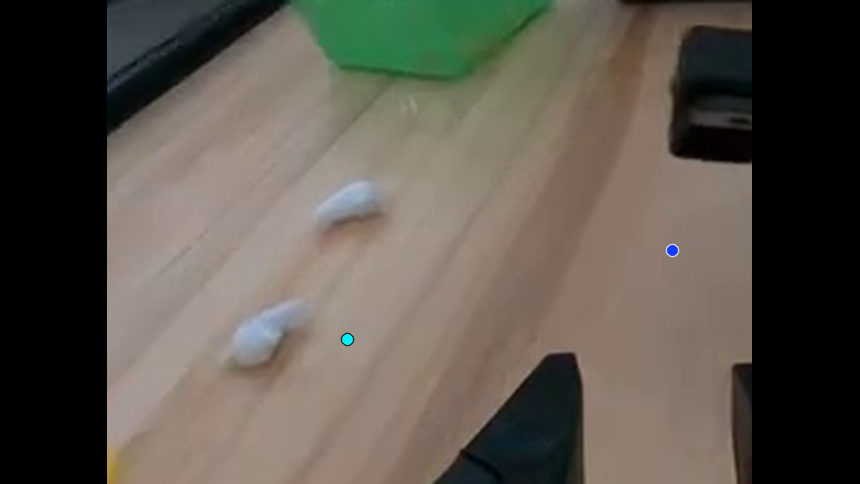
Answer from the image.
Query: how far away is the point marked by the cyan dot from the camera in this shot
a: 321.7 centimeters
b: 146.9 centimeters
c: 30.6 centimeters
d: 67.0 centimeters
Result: c
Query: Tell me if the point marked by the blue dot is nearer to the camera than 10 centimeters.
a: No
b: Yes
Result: a
